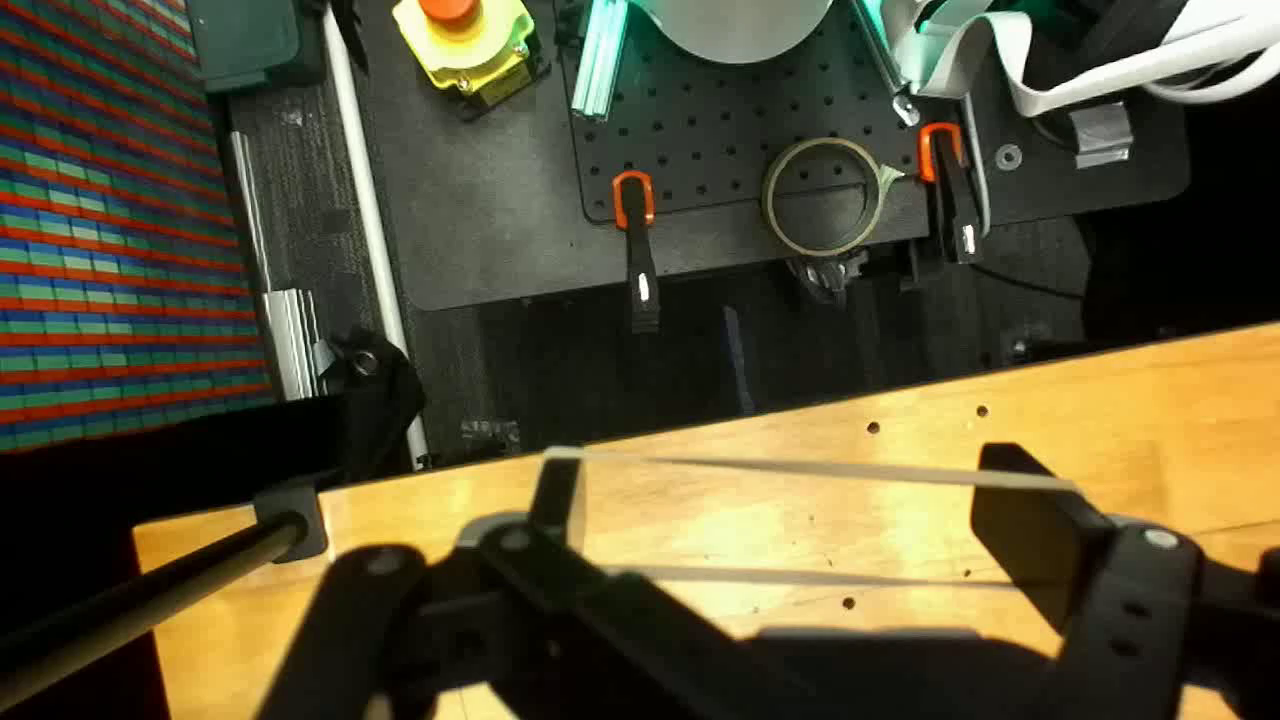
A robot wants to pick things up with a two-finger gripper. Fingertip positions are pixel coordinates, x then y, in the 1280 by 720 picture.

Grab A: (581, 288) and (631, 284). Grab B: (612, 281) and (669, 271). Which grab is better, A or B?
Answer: B

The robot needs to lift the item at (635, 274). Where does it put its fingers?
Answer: [[614, 252], [664, 248]]

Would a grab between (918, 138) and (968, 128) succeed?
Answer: No

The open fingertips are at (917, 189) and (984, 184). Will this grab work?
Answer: Yes

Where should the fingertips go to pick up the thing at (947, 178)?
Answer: [[926, 200], [979, 191]]

